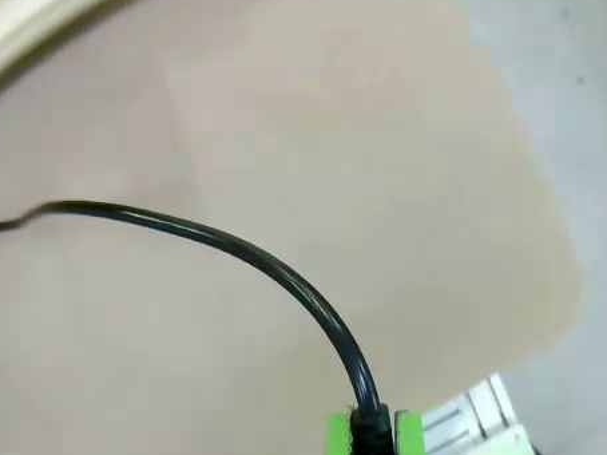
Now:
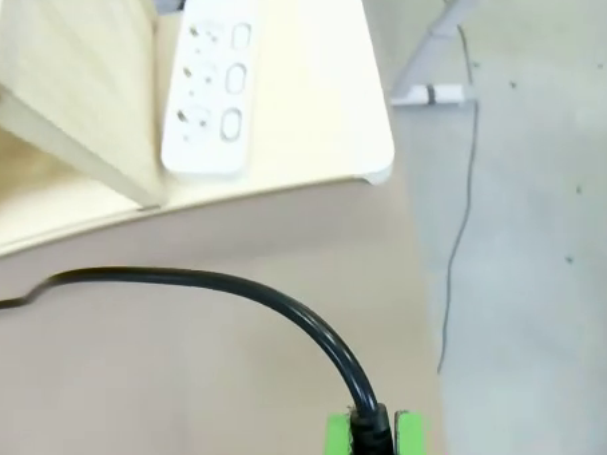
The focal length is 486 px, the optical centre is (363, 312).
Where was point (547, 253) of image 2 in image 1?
[555, 78]
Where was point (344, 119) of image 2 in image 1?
out of view
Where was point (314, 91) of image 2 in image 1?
out of view
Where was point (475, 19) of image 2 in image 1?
out of view
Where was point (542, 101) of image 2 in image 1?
out of view
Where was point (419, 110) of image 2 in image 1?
out of view
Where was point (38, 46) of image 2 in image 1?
out of view
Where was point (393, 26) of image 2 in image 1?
out of view
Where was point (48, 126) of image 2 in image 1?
out of view
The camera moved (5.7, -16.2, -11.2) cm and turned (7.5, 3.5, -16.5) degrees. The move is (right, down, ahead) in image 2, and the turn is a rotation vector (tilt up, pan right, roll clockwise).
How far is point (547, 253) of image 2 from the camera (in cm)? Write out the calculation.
In image 1: (555, 78)
Lens distortion: too large to triangulate
Depth by eye ≈ 149.9 cm
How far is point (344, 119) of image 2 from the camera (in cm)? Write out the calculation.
In image 1: out of view, so can't triangulate
Depth by eye ≈ 41.6 cm
